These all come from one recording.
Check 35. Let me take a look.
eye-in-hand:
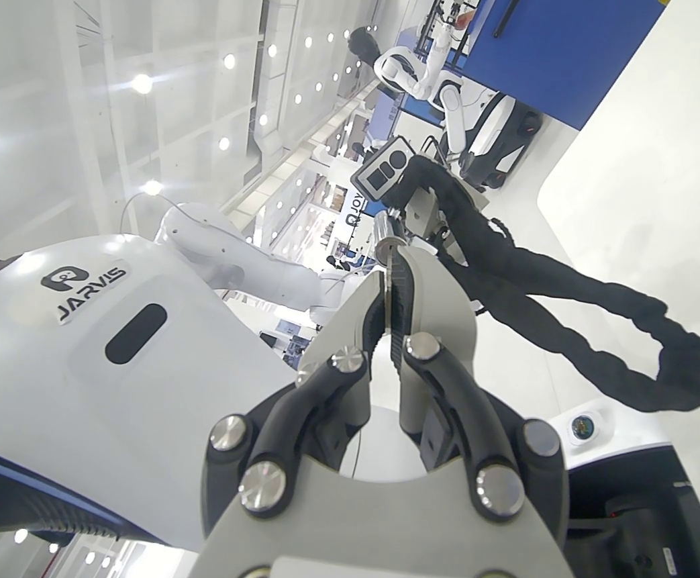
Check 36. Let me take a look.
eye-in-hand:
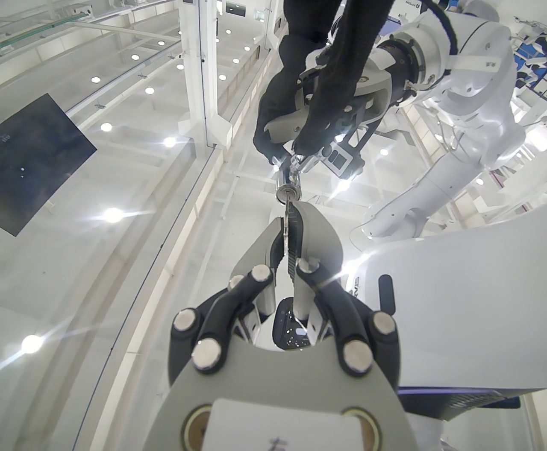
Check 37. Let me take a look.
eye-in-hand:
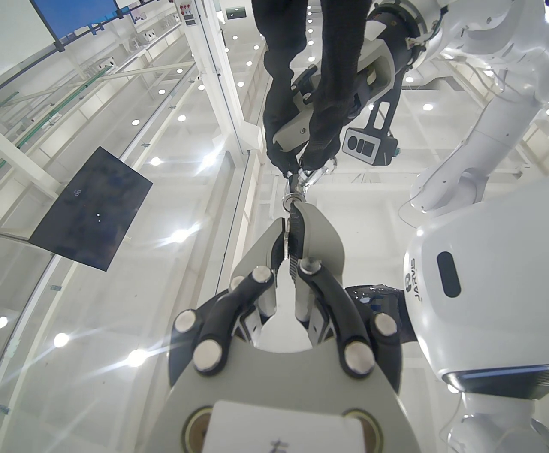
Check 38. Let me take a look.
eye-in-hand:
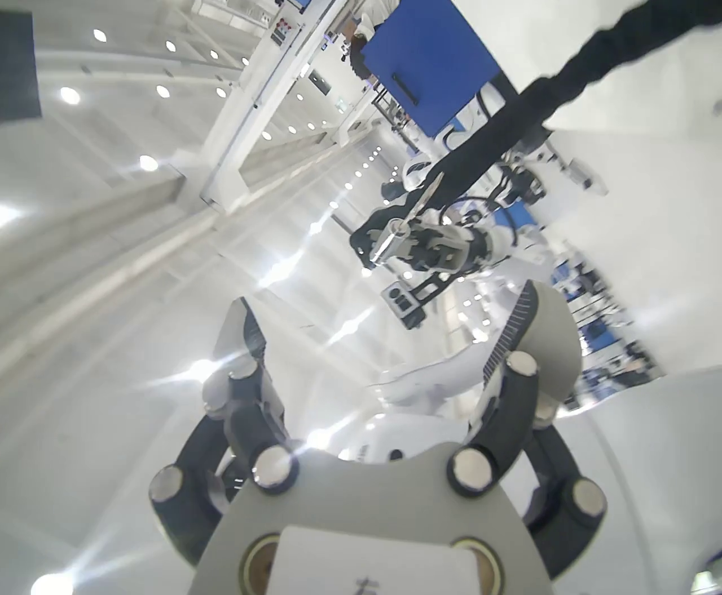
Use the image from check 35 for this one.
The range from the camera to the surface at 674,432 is twenty-five centimetres.
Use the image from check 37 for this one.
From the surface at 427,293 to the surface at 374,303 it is thirty-one centimetres.
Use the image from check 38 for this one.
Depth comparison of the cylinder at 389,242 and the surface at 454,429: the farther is the surface at 454,429.
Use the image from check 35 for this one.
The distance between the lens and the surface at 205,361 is thirty-seven centimetres.
